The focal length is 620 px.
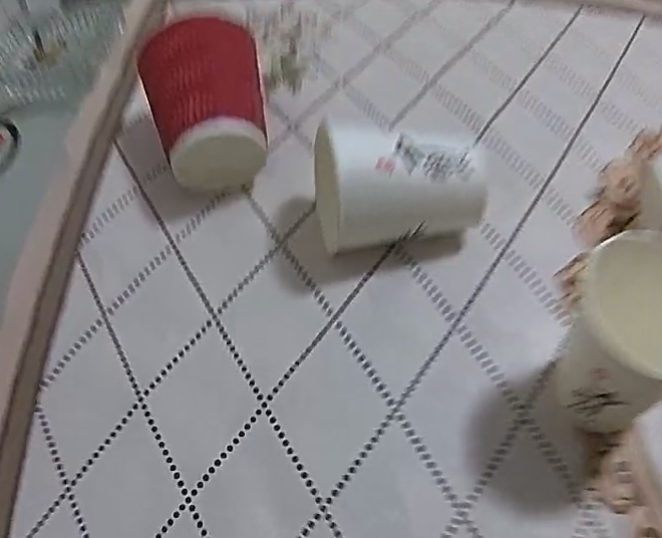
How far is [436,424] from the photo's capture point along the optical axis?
12.07 inches

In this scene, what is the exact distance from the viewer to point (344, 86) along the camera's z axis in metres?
0.469

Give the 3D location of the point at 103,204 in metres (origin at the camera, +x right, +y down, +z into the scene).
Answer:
(-0.155, -0.049, 0.408)

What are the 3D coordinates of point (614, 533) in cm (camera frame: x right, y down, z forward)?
(14.8, 12.4, 26.8)

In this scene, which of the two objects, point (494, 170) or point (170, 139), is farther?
point (494, 170)

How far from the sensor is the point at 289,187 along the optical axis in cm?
40.6

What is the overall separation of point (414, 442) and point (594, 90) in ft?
1.120

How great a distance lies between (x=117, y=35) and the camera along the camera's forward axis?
0.536 meters

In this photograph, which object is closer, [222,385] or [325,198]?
[222,385]

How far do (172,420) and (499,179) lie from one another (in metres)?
0.261

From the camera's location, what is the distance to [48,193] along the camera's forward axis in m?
0.422

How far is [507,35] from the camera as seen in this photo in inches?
20.15

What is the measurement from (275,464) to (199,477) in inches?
1.56

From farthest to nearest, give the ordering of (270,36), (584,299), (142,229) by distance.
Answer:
(270,36)
(142,229)
(584,299)

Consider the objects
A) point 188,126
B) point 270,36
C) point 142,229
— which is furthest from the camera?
point 270,36

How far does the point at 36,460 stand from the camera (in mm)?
300

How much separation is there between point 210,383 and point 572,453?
19.8 centimetres

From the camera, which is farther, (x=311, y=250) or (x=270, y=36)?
(x=270, y=36)

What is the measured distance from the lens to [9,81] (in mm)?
492

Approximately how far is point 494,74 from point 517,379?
270mm

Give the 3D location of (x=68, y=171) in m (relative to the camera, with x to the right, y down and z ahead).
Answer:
(-0.193, -0.080, 0.433)

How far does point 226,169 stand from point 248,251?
56 millimetres

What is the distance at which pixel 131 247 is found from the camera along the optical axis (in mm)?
384
